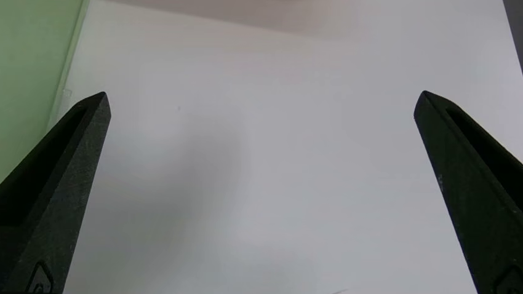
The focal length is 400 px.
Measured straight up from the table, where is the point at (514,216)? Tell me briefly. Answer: Its height is 20.4 cm.
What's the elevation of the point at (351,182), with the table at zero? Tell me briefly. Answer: It's 0.0 cm up.
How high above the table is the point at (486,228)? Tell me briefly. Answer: It's 19.5 cm up.
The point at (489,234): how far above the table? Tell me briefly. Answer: It's 19.5 cm up.
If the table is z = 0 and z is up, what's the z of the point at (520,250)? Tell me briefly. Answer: It's 20.4 cm up.
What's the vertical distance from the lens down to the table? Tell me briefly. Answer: The camera is at 26.8 cm.
